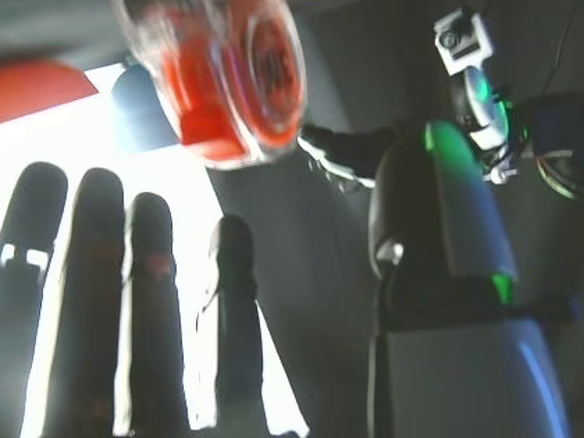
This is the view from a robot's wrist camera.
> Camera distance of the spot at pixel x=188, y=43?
About 10.4 cm.
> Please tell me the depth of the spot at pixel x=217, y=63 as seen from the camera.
About 10.8 cm.
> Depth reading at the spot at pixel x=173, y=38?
About 10.4 cm.
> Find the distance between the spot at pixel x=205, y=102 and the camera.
About 11.1 cm.
